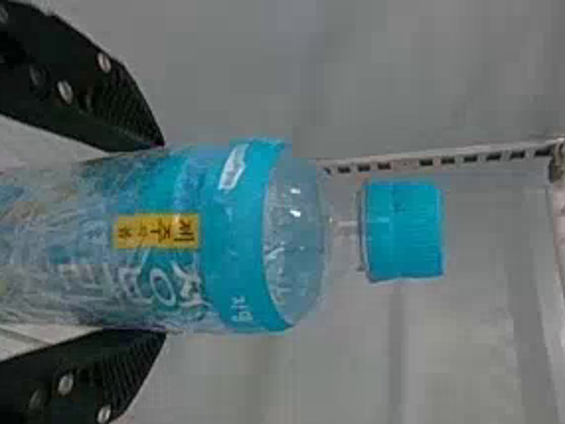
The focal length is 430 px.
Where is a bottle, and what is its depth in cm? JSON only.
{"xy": [182, 239], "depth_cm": 11.6}
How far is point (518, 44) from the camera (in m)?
0.204
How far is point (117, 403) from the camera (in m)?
0.133
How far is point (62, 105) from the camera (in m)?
0.120
